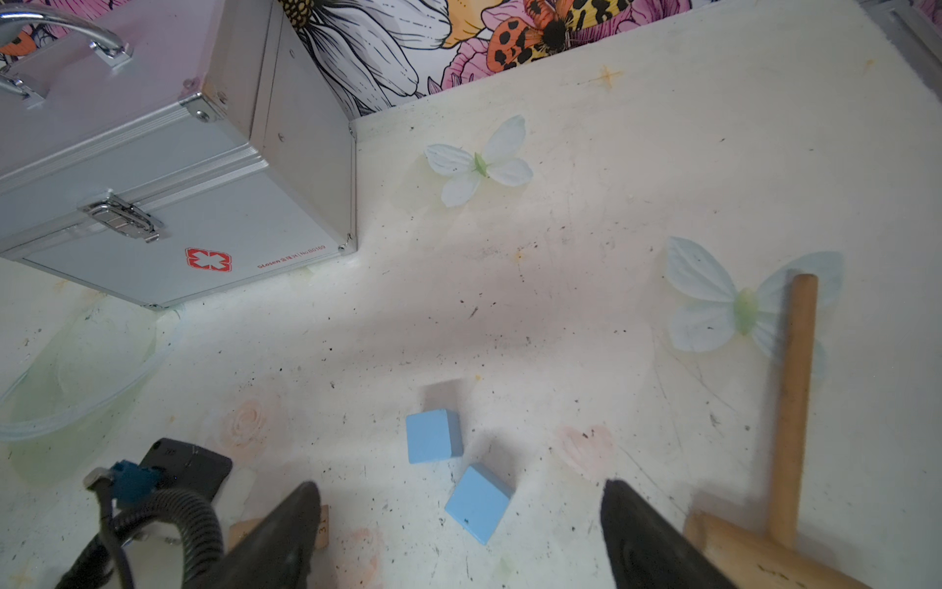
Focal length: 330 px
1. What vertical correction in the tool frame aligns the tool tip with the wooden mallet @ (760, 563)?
For the arm to point straight at the wooden mallet @ (760, 563), its up/down shift in the gripper frame is 85 mm down.
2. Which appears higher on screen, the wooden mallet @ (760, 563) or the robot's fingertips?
The robot's fingertips are higher in the photo.
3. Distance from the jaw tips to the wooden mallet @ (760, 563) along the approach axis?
The forward distance from the fingertips along the gripper's axis to the wooden mallet @ (760, 563) is 28 mm.
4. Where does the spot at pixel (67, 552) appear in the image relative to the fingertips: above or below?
In the image, the spot at pixel (67, 552) is below the fingertips.
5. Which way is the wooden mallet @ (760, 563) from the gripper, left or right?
To line up with the wooden mallet @ (760, 563), the gripper must shift right.
